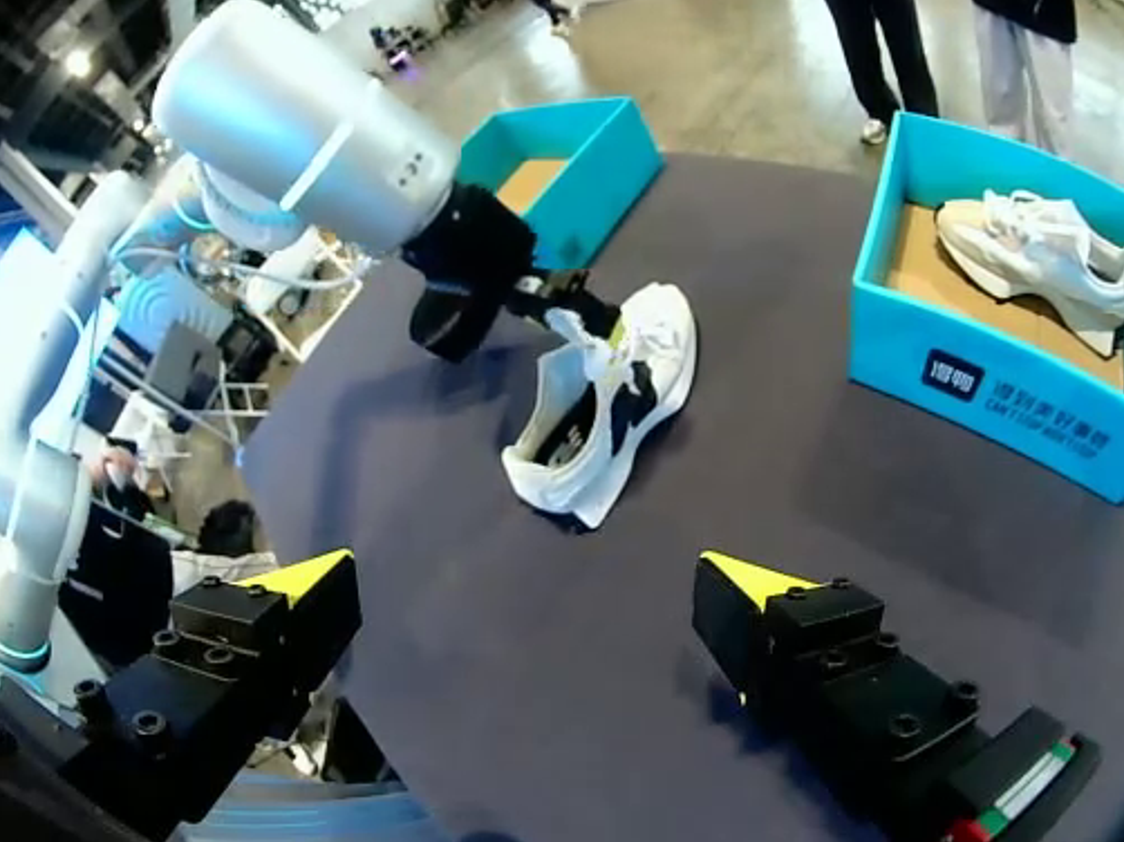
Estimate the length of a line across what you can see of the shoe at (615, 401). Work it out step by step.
Actual span ≈ 13.8 cm
Endpoints: (538, 376), (663, 418)
Span in pixels = sqrt((663 - 538)^2 + (418 - 376)^2) = 132 px
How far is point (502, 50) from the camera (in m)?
4.51
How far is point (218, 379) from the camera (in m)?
2.48
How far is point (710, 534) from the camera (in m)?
0.40
